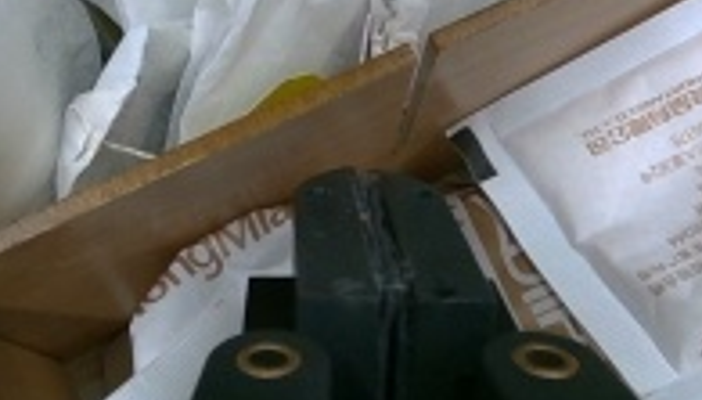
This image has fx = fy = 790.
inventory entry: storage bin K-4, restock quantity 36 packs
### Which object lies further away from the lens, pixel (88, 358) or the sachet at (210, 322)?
pixel (88, 358)

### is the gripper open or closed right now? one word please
closed

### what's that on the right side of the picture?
a white packet with brown printing

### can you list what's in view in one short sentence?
there are white packets with brown printing, brown dividers, some white wrapped items, a bit of something yellow and a black gripper.

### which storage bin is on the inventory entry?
bin K-4

